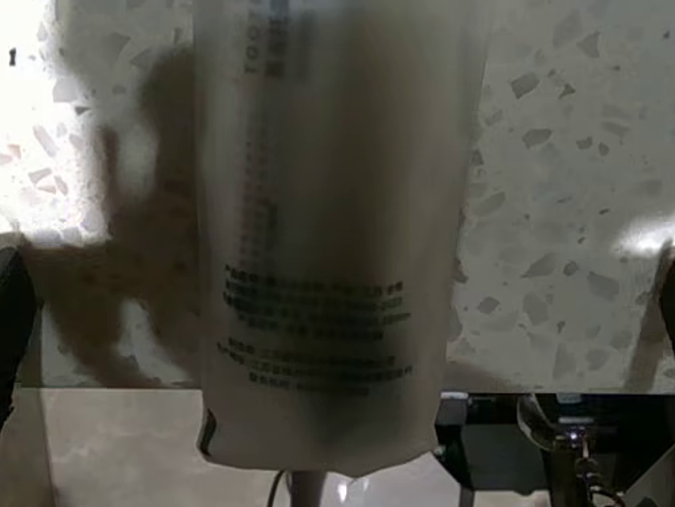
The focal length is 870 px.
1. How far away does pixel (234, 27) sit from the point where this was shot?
Approximately 10.5 centimetres.
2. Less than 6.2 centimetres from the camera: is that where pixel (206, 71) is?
No.
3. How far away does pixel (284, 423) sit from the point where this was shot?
Approximately 12.1 centimetres.
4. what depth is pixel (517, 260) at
Approximately 13.1 centimetres.
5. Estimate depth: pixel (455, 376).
Approximately 13.8 centimetres.
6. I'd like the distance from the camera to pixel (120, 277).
Approximately 12.9 centimetres.
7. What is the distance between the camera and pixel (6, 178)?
Approximately 12.2 centimetres.
